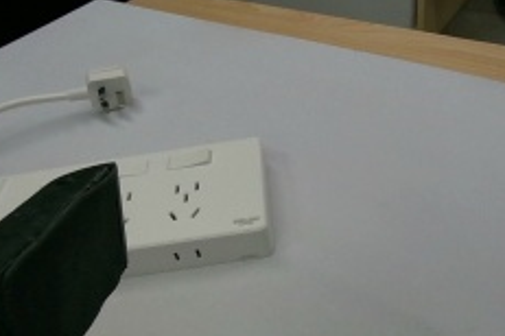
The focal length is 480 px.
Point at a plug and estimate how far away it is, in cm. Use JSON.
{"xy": [108, 79], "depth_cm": 40.4}
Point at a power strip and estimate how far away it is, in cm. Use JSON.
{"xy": [193, 188], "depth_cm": 29.8}
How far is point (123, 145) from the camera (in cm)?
38.6
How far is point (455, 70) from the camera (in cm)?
44.2
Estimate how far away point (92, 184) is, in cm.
8.2
